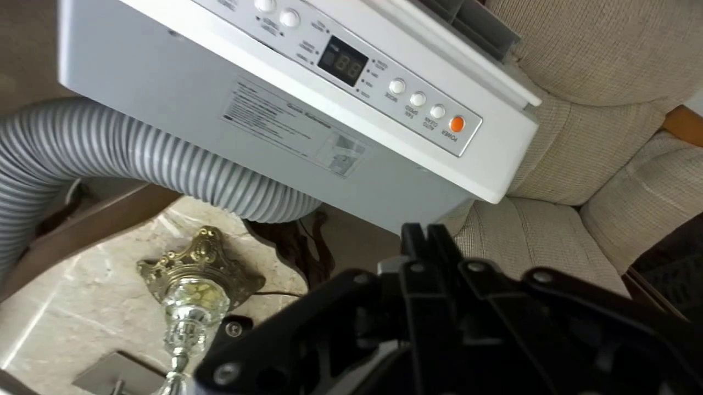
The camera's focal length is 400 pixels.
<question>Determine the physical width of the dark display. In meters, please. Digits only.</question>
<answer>0.039</answer>
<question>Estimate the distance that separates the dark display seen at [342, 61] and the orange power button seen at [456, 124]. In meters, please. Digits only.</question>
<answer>0.135</answer>
